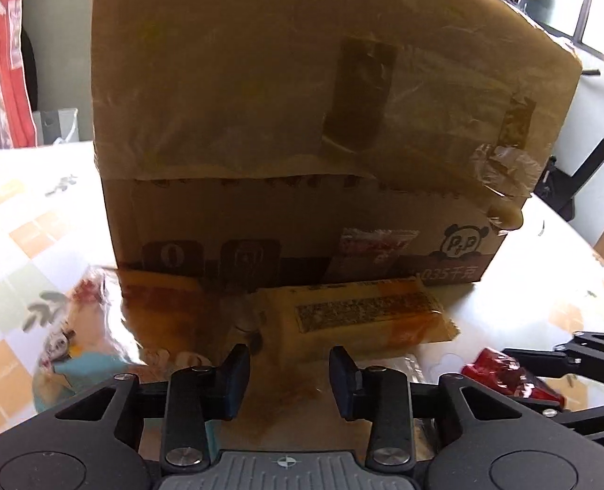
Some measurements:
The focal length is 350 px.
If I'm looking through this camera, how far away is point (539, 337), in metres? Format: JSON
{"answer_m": 0.250}
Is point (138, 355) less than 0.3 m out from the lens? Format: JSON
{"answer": true}
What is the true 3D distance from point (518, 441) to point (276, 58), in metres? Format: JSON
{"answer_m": 0.153}
